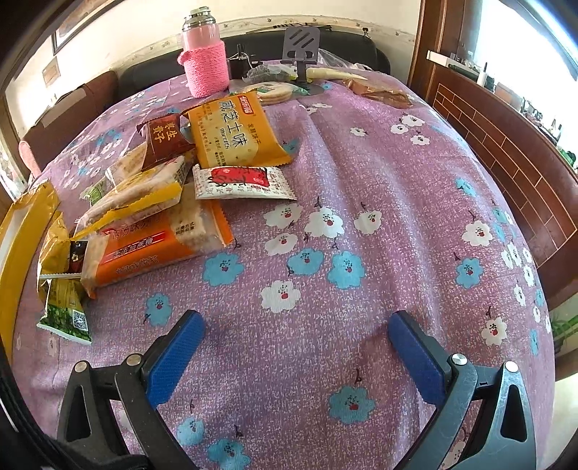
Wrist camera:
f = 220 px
1. Determine whether the orange cracker pack near (155, 246) is positioned farther from the camera than the yellow biscuit pack near (235, 133).
No
2. What's the distance between the yellow biscuit pack near (235, 133) and the brown packet near (164, 141), in cm?
6 cm
3. Which is closer to where the photo was taken from, the spot at (204, 94) or the brown packet near (164, 141)?
The brown packet near (164, 141)
4. Depth reading at the purple flowered tablecloth near (361, 152), in cm?
19 cm
5. Give me the depth of the spot at (337, 88). I need it in cm.
30 cm
6. What's the depth to the spot at (268, 157), in cm?
17 cm
